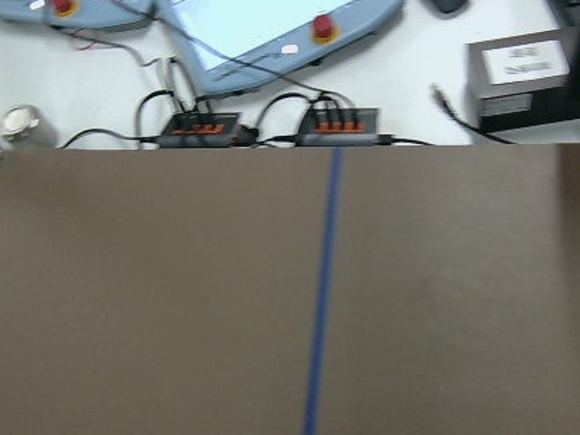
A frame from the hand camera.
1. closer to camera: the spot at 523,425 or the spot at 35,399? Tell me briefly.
It looks like the spot at 523,425 is nearer.
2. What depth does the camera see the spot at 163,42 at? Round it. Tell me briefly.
Its depth is about 92 cm.
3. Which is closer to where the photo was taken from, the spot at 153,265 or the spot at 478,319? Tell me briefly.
The spot at 478,319, it seems.
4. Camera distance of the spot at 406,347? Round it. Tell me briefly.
Roughly 54 cm from the viewpoint.
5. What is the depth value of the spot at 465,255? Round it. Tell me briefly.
Approximately 57 cm.
